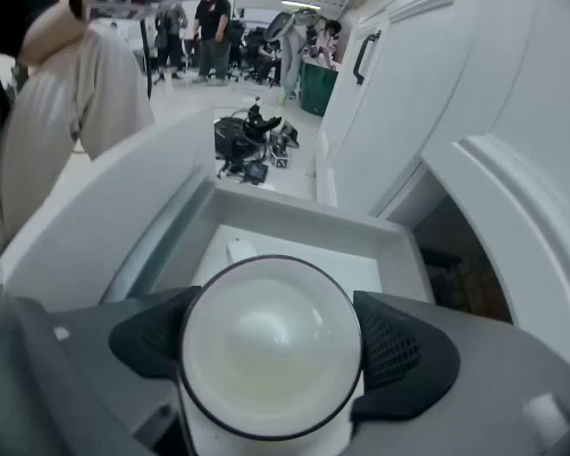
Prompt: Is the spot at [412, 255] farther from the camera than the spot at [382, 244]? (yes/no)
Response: no

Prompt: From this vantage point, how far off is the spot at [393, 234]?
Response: It's 6.5 inches away.

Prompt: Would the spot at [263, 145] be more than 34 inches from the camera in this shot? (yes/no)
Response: yes

